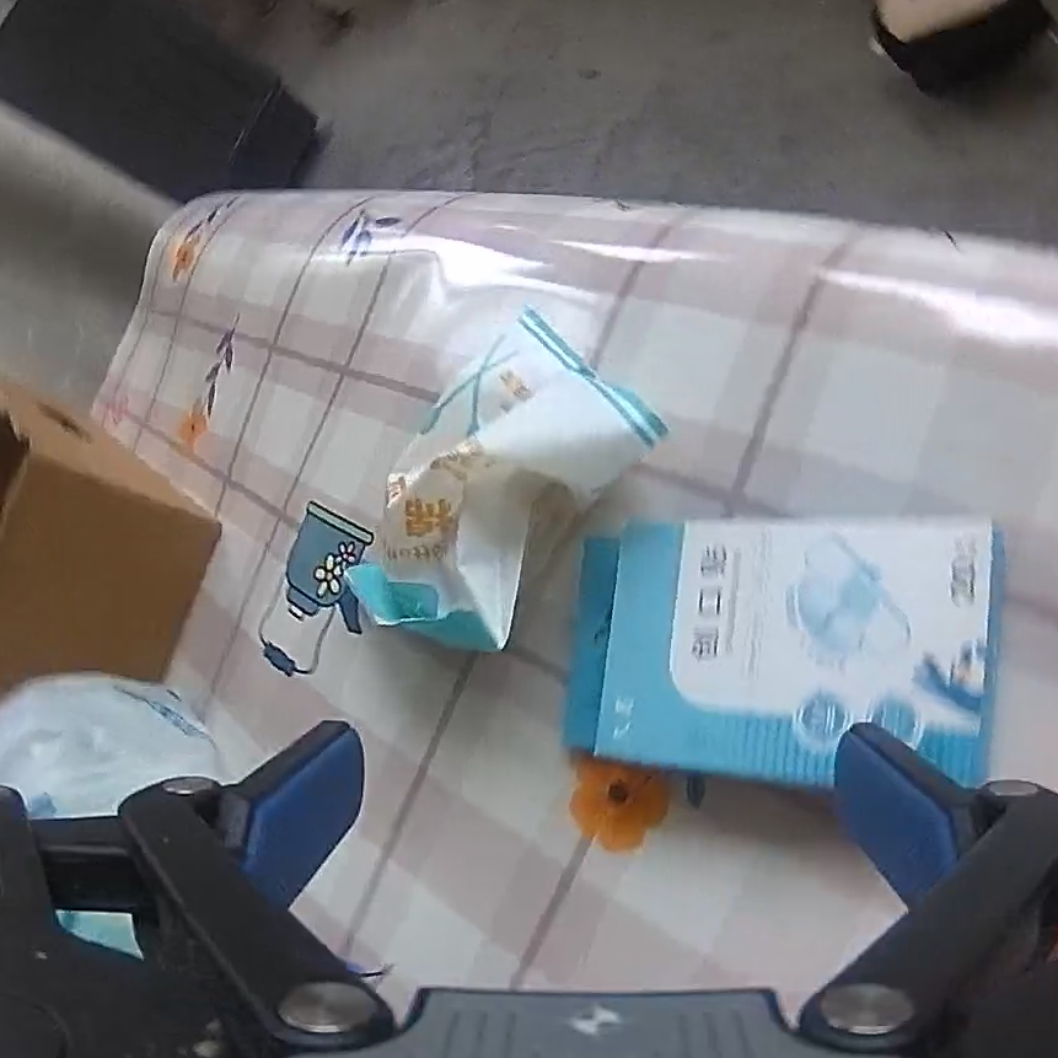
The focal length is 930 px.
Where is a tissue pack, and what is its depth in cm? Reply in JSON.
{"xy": [498, 525], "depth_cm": 28.9}
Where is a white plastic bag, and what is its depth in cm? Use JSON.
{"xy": [92, 746], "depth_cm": 33.9}
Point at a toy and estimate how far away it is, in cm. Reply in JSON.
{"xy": [952, 9], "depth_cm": 67.9}
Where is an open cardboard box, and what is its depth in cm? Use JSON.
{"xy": [19, 611], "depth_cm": 37.6}
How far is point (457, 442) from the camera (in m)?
0.302
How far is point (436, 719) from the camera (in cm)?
32.9
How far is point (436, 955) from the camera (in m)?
0.301
